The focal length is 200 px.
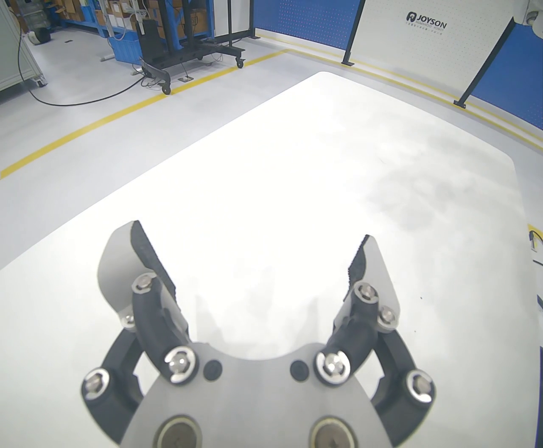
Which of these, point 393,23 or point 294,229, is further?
point 393,23

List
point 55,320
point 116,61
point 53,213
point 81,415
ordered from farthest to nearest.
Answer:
point 116,61, point 53,213, point 55,320, point 81,415

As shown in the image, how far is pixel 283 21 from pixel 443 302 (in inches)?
148.04

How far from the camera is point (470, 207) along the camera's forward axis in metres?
0.341

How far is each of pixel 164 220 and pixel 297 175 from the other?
21.7 cm

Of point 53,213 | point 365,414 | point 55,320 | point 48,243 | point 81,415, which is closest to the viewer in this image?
point 365,414

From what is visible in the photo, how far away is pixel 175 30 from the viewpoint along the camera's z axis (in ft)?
6.140

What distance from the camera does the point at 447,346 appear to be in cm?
20.8

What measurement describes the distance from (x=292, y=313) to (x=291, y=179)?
0.684 feet

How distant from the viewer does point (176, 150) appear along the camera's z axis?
1.310 meters

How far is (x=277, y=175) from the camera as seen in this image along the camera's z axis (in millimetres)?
335

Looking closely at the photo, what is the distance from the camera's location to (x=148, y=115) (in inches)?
61.05

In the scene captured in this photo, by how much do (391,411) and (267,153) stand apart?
36.3 cm

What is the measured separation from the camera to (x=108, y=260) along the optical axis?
0.080 meters

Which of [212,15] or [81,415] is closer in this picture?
[81,415]

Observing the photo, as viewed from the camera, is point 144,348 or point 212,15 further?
point 212,15

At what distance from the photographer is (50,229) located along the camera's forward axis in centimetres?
93.4

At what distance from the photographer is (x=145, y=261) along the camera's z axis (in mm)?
89

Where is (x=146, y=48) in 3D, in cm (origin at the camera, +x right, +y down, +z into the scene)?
(-98.7, -157.3, 166.5)

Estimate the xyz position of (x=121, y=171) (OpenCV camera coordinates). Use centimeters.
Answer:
(-82.6, -33.7, 118.3)

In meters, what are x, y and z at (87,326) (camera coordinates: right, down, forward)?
(-0.165, 0.094, 0.185)

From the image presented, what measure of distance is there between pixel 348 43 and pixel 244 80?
1.517 metres

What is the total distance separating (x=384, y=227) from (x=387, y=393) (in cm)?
27.6
